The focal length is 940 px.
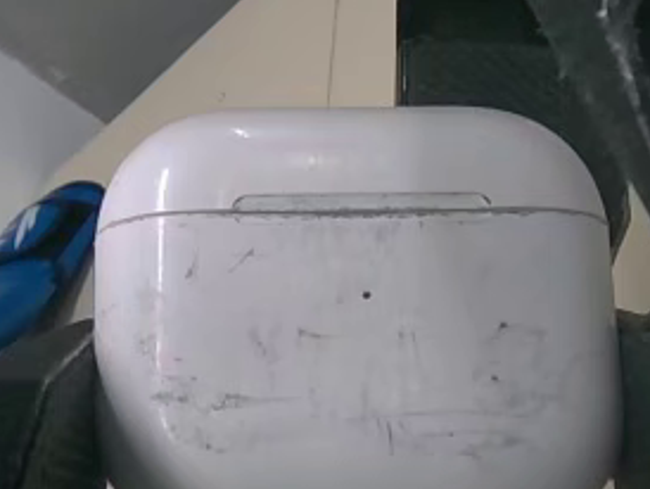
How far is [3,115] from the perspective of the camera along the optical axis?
2.873 ft

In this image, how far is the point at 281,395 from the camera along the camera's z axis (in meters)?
0.085

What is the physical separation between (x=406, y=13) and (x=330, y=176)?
0.172 ft

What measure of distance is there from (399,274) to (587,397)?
0.81 inches

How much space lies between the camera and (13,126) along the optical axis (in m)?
0.878

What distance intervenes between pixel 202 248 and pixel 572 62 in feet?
0.125

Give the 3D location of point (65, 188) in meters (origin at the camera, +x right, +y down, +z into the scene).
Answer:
(-0.196, -0.042, 0.702)

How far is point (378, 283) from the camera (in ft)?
0.288

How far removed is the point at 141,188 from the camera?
0.299 ft

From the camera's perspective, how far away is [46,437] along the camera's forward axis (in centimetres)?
7.7

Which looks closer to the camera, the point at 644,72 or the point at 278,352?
the point at 644,72

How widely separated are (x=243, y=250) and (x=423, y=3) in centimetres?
6.2

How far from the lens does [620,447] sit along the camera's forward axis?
0.091 metres

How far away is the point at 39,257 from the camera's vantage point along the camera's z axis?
0.648 metres

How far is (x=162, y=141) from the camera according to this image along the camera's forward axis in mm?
93

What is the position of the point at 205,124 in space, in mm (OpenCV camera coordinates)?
(-12, -12, 93)

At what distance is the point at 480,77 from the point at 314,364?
0.201 feet

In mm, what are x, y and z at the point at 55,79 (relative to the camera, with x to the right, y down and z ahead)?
(-271, -165, 937)
